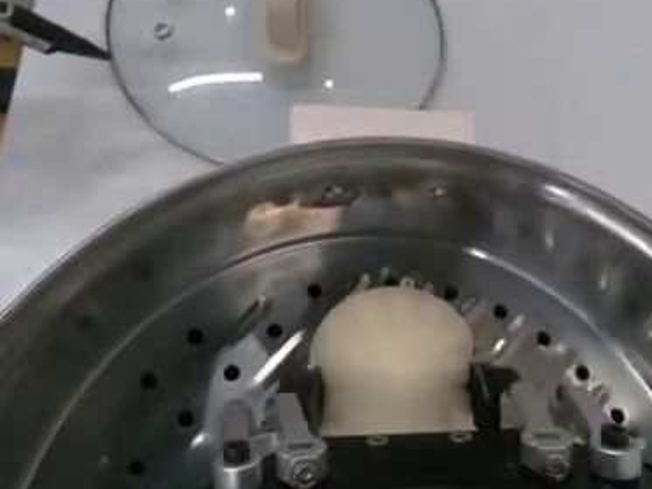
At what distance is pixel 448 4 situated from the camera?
0.494 meters

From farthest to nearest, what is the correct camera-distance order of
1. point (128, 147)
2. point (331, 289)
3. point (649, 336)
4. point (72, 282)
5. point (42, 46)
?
1. point (128, 147)
2. point (42, 46)
3. point (331, 289)
4. point (649, 336)
5. point (72, 282)

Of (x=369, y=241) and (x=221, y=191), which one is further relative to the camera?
(x=369, y=241)

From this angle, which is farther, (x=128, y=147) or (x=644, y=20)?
(x=644, y=20)

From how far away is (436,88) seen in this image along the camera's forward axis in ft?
1.496

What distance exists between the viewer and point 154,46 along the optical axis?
1.526 feet

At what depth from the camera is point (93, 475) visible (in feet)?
0.714

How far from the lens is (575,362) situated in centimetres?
24.7

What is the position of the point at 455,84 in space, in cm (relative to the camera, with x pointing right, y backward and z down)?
(10.6, -46.1, -13.0)

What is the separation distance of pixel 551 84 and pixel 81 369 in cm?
42.0

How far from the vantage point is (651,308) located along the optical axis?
20.5 cm

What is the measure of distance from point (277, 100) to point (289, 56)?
0.108 ft

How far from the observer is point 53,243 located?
1.363 feet

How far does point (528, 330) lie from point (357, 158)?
11.6cm

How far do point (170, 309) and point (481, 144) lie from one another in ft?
0.987

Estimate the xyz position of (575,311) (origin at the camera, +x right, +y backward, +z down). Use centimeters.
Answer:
(10.5, -23.4, 2.8)

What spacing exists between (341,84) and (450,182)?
25.6 cm

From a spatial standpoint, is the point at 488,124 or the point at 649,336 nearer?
the point at 649,336

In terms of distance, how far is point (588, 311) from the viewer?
23.0 centimetres

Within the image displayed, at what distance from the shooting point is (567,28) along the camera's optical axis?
497 millimetres

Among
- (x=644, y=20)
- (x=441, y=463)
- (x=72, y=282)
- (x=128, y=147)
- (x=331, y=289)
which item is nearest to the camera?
(x=441, y=463)

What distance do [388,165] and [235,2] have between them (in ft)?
1.079

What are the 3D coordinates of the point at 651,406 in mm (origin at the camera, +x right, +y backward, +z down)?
(134, -226, 67)
